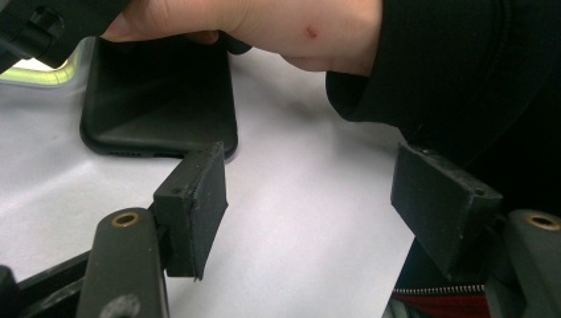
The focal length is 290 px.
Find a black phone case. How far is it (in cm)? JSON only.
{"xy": [158, 111], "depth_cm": 15.3}
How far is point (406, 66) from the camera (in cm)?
16.2
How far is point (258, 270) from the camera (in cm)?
14.7
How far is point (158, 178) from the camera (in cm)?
14.6
